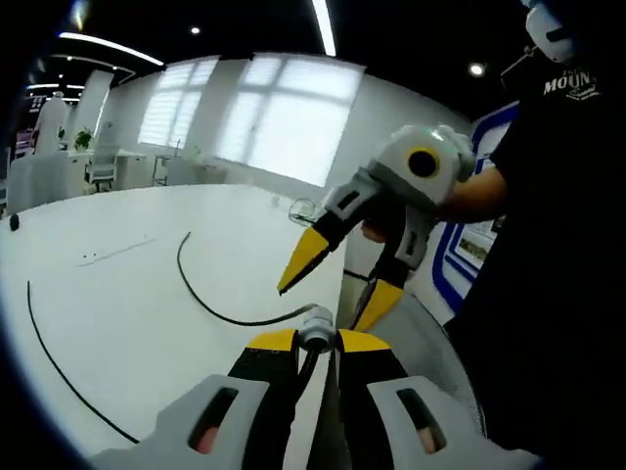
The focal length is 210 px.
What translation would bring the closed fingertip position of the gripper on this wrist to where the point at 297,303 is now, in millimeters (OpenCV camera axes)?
(-50, 101, 377)

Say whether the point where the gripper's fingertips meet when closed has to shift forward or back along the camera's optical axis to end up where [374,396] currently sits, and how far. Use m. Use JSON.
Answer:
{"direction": "back", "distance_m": 0.066}

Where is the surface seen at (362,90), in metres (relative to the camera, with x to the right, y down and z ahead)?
(0.591, -1.903, 2.139)

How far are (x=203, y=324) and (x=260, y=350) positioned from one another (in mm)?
318

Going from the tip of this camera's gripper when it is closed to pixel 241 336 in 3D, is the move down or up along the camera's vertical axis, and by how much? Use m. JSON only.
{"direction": "down", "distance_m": 0.120}

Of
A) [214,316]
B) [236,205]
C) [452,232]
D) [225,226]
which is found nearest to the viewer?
[214,316]

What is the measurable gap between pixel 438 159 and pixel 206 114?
3746mm

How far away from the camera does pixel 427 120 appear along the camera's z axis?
203.9cm

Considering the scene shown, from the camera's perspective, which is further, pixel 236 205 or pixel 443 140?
pixel 236 205

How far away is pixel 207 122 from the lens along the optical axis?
8.787ft

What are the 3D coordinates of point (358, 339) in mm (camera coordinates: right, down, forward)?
(21, 51, 95)

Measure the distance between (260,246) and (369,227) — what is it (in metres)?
0.601

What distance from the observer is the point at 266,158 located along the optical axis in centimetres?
262.4

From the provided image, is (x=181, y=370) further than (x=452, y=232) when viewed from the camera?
No

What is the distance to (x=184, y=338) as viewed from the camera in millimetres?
267

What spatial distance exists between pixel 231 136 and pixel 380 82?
2.258 m

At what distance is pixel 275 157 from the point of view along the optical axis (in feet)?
8.508

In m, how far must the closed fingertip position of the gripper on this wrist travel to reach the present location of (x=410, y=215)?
0.123

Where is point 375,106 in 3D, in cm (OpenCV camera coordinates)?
(73.7, -165.9, 215.8)

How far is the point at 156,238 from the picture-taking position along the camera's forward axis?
0.509m

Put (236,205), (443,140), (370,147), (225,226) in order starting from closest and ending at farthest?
1. (443,140)
2. (225,226)
3. (236,205)
4. (370,147)

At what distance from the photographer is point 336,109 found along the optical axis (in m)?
2.285

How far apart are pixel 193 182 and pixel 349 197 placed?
1.913 meters

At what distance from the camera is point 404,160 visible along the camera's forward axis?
5.72 inches

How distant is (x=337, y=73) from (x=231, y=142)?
1826 mm

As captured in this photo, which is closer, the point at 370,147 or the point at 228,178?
the point at 370,147

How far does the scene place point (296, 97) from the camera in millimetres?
2343
